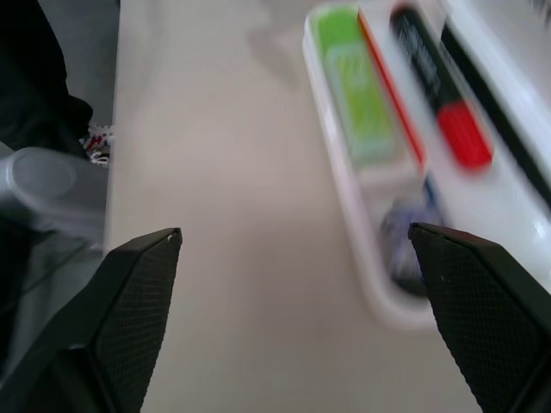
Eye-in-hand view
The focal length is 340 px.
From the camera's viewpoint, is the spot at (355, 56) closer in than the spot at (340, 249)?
no
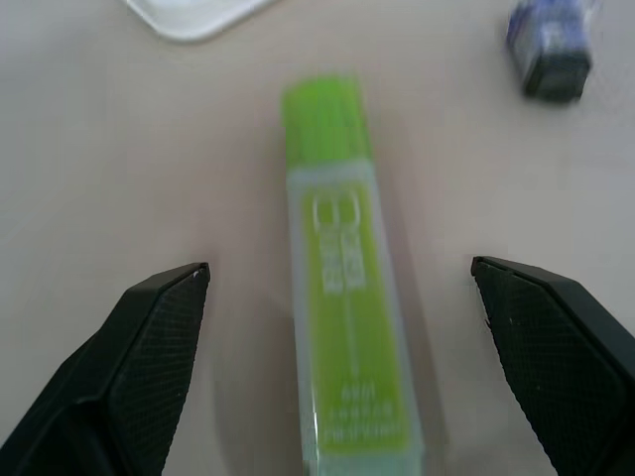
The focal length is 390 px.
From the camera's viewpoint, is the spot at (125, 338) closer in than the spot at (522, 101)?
yes
